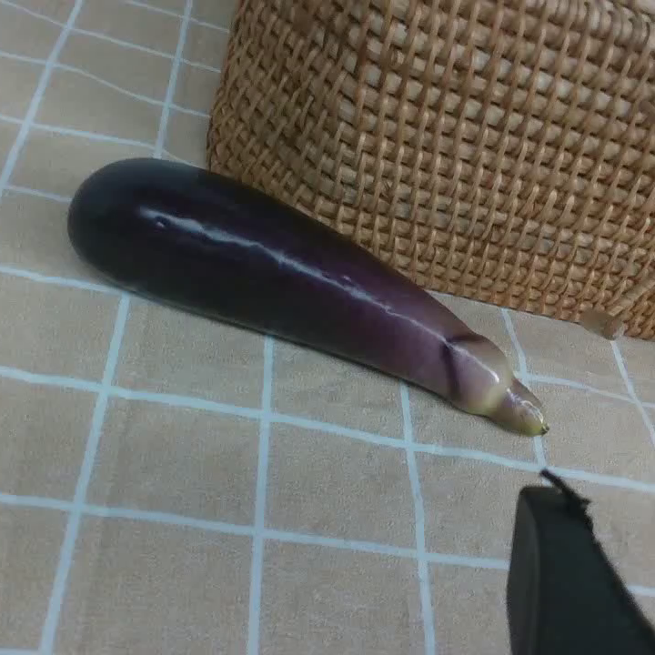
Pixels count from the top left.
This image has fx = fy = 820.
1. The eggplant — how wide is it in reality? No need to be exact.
Approximately 4 cm.
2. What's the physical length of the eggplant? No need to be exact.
15 cm, roughly.
